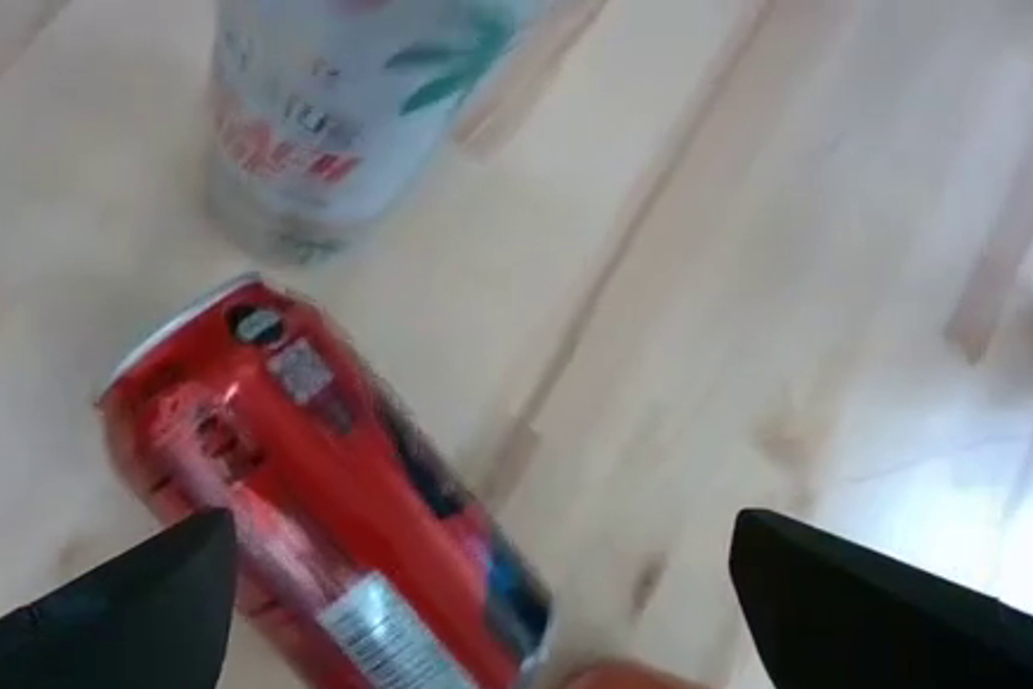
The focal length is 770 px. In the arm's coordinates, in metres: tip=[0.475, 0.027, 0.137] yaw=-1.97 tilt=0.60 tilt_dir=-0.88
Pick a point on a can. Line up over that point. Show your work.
Can: at (392, 591)
Going straight down, the gripper lands at: (408, 549)
Error right in the image ≈ -0.003 m
Error up in the image ≈ -0.009 m
Image right, in the arm's axes = (cos(yaw), sin(yaw)) = (cos(-1.97), sin(-1.97)) = (-0.389, -0.921)
Image up, in the arm's axes = (-sin(yaw), cos(yaw)) = (0.921, -0.389)
Move = error right · image right + error up · image up = -0.003 · (-0.389, -0.921) + (-0.009) · (0.921, -0.389) = (-0.007, 0.006) m
Target = tip + move = (0.475, 0.027) + (-0.007, 0.006) = (0.468, 0.033) m
Distance to move = √((-0.007)² + 0.006²) = 0.009 m
Lined up already (within 0.02 m)? 0.009 < 0.02, so yes
